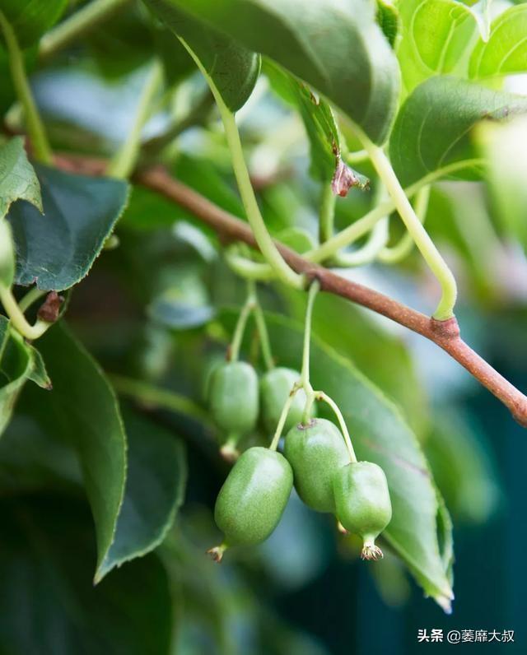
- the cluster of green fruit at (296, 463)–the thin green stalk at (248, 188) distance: 6 cm
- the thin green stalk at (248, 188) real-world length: 6 cm
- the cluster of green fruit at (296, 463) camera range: 25 cm
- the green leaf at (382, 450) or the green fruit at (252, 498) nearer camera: the green fruit
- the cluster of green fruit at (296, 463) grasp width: 4 cm
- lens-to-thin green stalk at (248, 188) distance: 26 cm
